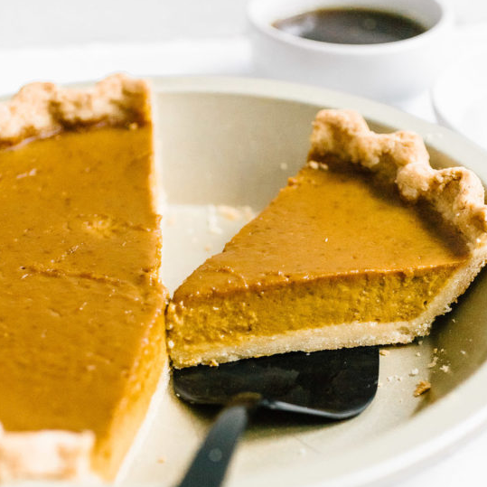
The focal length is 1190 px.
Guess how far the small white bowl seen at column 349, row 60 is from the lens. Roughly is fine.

~52 centimetres

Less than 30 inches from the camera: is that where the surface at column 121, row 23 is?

yes

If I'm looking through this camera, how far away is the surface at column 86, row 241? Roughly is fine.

~45 centimetres

